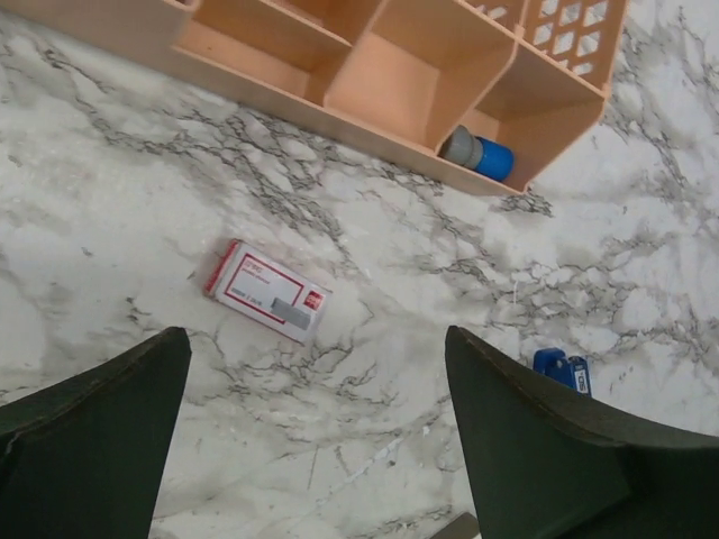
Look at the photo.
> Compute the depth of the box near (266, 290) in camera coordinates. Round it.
About 11 in
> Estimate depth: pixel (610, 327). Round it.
About 19 in
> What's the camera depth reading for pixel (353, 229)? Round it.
About 13 in
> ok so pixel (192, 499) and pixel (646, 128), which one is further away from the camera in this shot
Pixel (646, 128)
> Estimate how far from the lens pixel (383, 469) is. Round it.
About 14 in
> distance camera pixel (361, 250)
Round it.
About 13 in
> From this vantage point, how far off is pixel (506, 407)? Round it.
About 4 in
